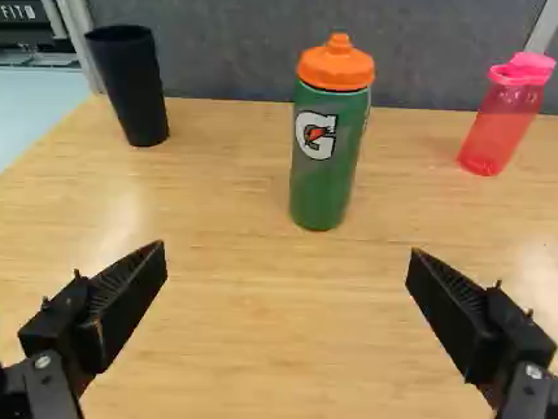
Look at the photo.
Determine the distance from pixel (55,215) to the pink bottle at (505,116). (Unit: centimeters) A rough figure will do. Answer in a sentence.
Between pixel (55,215) and the pink bottle at (505,116), the distance is 59 cm.
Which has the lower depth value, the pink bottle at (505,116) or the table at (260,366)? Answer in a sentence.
Measured from the camera, the closer of the pink bottle at (505,116) and the table at (260,366) is the table.
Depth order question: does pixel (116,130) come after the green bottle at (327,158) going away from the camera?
Yep
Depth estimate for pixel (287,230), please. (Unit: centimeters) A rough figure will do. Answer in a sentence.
Pixel (287,230) is at a depth of 38 cm.
